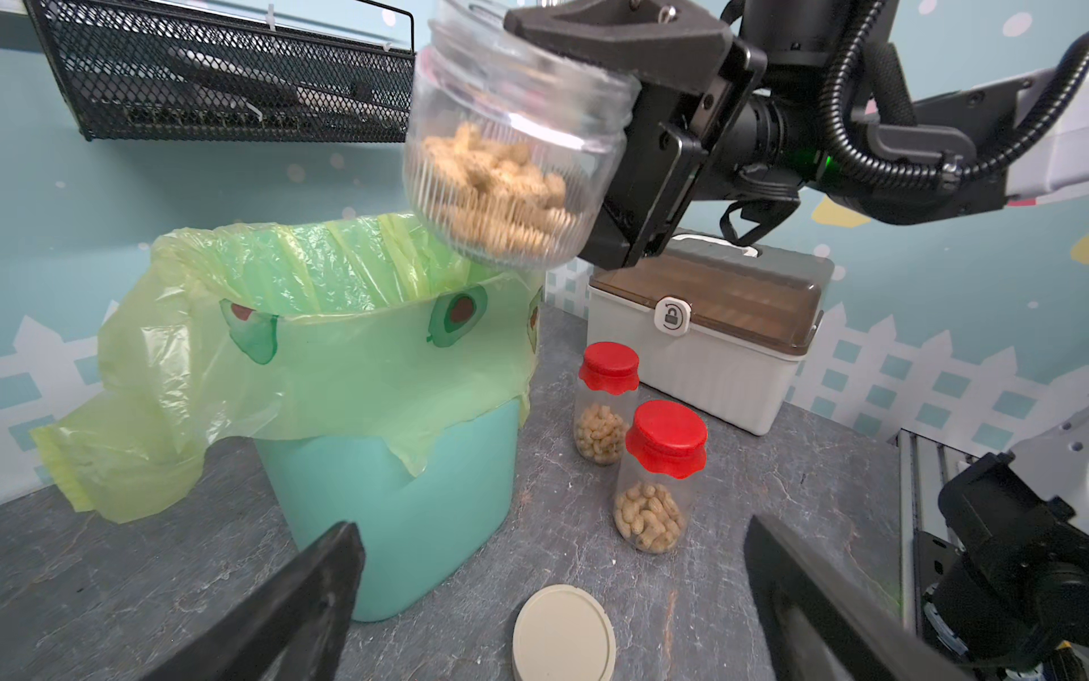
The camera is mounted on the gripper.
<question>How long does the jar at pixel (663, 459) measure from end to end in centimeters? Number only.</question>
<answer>13.7</answer>
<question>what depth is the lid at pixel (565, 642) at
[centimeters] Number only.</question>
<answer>28.8</answer>
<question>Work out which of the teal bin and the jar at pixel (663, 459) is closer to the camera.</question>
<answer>teal bin</answer>
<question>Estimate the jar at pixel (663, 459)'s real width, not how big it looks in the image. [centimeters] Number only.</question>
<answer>6.7</answer>
